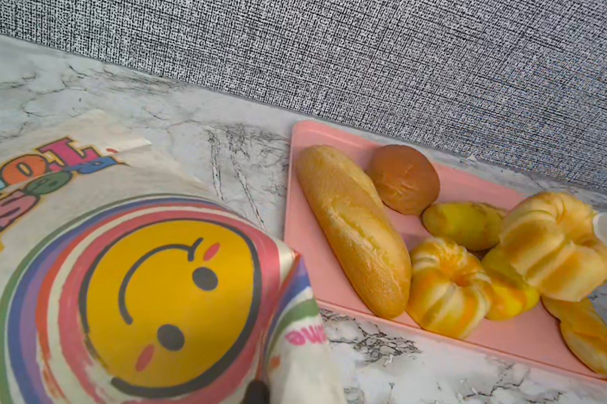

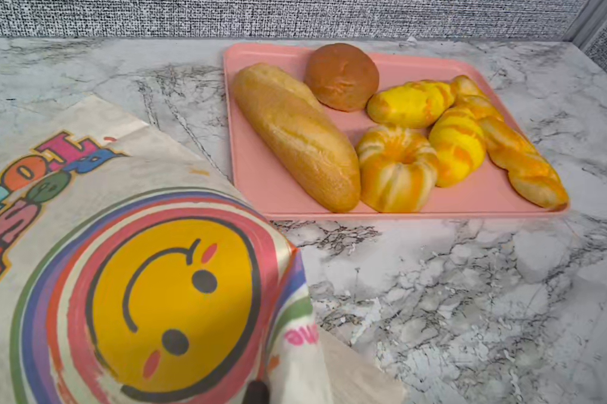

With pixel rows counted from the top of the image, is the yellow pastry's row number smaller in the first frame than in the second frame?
no
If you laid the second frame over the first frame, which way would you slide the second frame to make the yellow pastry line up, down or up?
down
